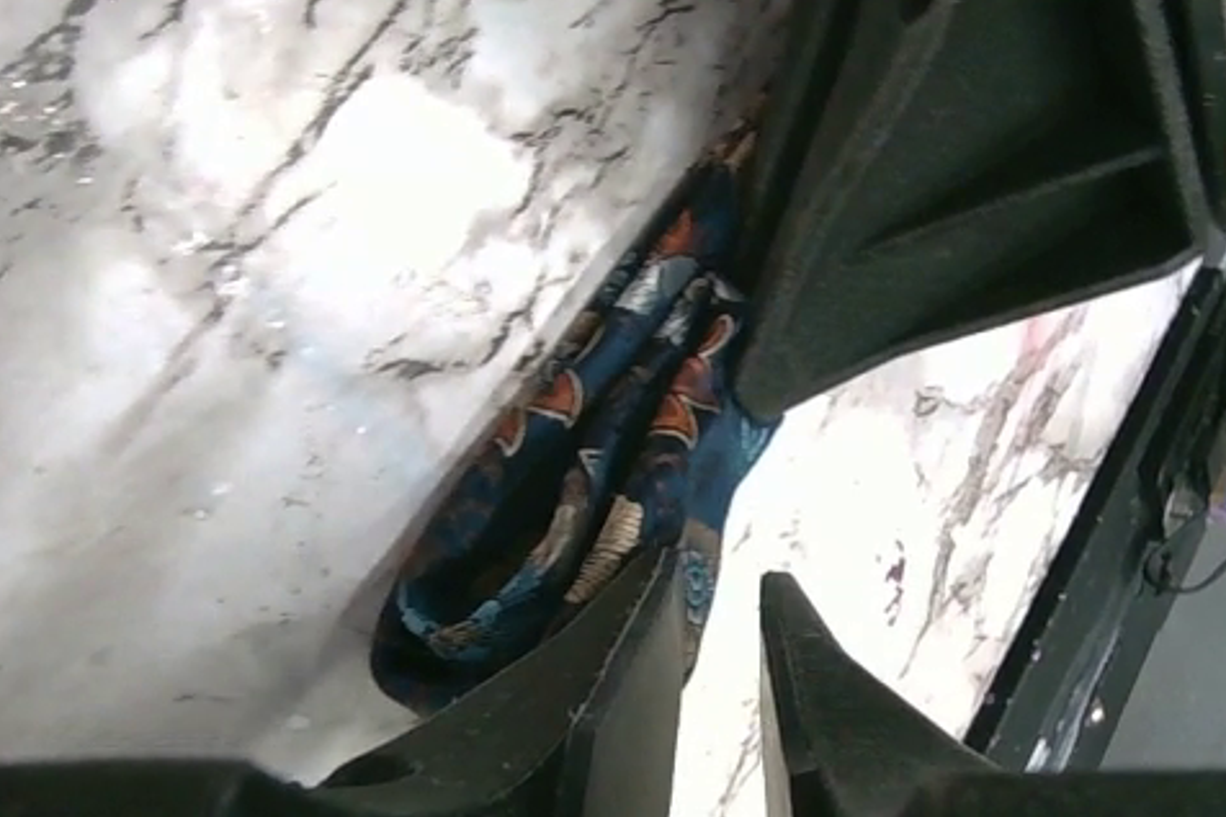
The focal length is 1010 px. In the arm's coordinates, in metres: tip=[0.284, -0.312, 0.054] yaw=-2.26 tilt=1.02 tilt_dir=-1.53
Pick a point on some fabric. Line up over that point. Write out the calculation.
Fabric: pixel (622, 462)
Where the gripper would land: (543, 543)
Gap right in the image: about 0.005 m
Gap up in the image: about 0.016 m
Image right, in the arm's axes = (cos(yaw), sin(yaw)) = (cos(-2.26), sin(-2.26)) = (-0.636, -0.772)
Image up, in the arm's axes = (-sin(yaw), cos(yaw)) = (0.772, -0.636)
Move = gap right * image right + gap up * image up = 0.005 * (-0.636, -0.772) + 0.016 * (0.772, -0.636) = (0.009, -0.014) m
Target = tip + move = (0.284, -0.312) + (0.009, -0.014) = (0.293, -0.326) m
Distance to move = sqrt(0.009^2 + (-0.014)^2) = 0.017 m
Lined up before moving (within 0.02 m)? 0.017 < 0.02, so yes
